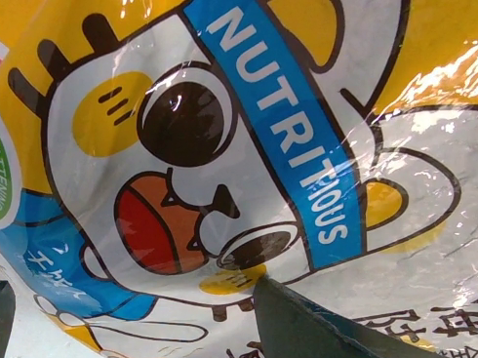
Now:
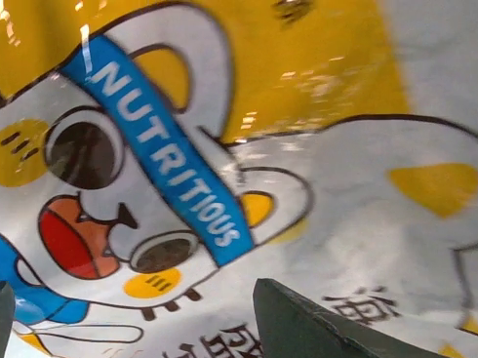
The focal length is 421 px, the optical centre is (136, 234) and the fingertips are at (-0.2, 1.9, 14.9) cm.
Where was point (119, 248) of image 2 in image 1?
[209, 240]
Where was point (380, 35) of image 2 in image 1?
out of view
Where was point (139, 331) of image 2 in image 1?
[204, 330]
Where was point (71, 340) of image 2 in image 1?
[127, 336]
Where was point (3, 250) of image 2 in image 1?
[71, 234]
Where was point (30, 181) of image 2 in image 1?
[118, 152]
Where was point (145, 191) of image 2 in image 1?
[253, 172]
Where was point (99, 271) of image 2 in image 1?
[180, 266]
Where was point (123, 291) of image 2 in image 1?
[199, 287]
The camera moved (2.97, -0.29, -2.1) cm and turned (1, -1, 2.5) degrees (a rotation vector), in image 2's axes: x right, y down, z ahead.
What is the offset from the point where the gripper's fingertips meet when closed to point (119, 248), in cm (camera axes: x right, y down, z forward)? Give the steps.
In image 1: (209, 240)
Lens distortion: small
Corrected for the turn = (209, 240) rotated by (-1, 1, -2.5) degrees = (217, 244)
Shift in x = 217 - 119 = 98 px
Pixels from centre = 217 - 136 = 81 px
Depth = (focal length * move right - pixels from centre * move ahead) / shift = (421 * 2.97 - 81 * (-2.1)) / 98 = (1250.37 - (-170.1)) / 98 = 1420.47 / 98 = 14.5 cm
Right of the camera = (x - centre x) * depth / focal length = (119 - 136) * 14.5 / 421 = -0.6 cm
Down from the camera = (y - centre y) * depth / focal length = (248 - 234) * 14.5 / 421 = 0.5 cm
From the fingertips = (right, down, depth) - fingertips = (-0.6, 0.5, 14.5) - (-0.2, 1.9, 14.9) = (-0.4, -1.4, -0.4) cm
Would the fingertips close on that exact spot? maybe
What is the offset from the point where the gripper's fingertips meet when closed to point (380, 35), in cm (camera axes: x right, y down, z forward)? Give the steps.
In image 1: out of view, so can't triangulate
Estimated depth ~ 9.9 cm
Right of the camera = (x - centre x) * depth / focal length = (380 - 136) * 9.9 / 421 = 5.7 cm
Down from the camera = (y - centre y) * depth / focal length = (35 - 234) * 9.9 / 421 = -4.7 cm
From the fingertips = (right, down, depth) - fingertips = (5.7, -4.7, 9.9) - (-0.2, 1.9, 14.9) = (5.9, -6.6, -5.0) cm
Would the fingertips close on that exact spot? no
